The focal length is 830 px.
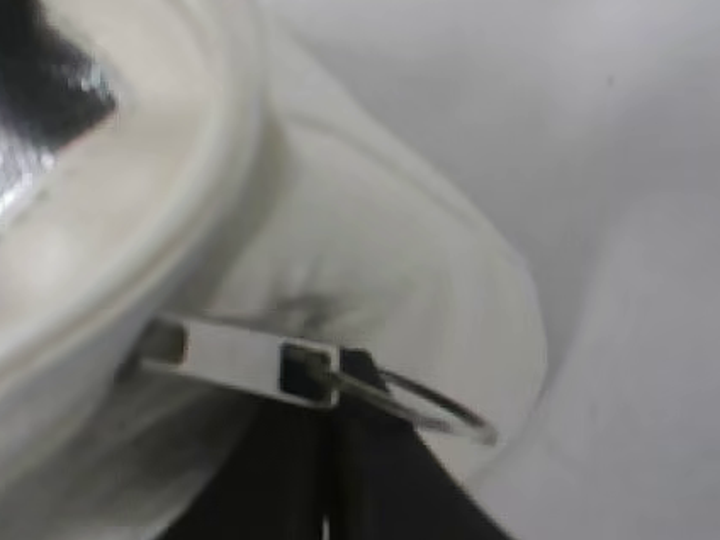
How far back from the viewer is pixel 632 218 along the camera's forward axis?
17.4 cm

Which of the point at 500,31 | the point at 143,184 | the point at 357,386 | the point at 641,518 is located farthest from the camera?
the point at 500,31

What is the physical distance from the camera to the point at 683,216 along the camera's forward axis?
17.0 cm

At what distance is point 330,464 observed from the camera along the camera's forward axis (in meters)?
0.104

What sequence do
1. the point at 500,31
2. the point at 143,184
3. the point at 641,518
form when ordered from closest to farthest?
the point at 143,184
the point at 641,518
the point at 500,31

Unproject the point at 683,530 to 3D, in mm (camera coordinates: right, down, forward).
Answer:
(59, 48, 157)

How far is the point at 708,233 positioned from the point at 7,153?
13.5 centimetres

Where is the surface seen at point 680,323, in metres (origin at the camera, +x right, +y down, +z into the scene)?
(0.062, 0.010, 0.166)

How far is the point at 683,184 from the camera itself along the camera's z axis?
0.564 feet

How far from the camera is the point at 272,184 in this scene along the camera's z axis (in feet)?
0.284

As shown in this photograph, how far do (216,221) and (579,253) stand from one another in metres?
0.119

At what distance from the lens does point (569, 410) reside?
0.170m

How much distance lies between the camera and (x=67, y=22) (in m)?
0.079

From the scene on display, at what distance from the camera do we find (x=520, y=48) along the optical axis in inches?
7.71

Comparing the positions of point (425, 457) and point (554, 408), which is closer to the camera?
point (425, 457)

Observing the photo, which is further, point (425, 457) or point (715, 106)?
point (715, 106)

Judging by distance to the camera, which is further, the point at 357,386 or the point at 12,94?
the point at 357,386

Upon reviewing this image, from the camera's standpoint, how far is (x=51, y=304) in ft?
0.232

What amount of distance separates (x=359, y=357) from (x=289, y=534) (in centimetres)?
4.2

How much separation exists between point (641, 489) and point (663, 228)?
0.052 metres

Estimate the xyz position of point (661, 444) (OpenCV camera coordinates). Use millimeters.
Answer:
(57, 33, 162)

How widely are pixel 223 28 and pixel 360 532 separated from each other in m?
0.047

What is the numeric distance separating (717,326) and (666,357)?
0.011 m
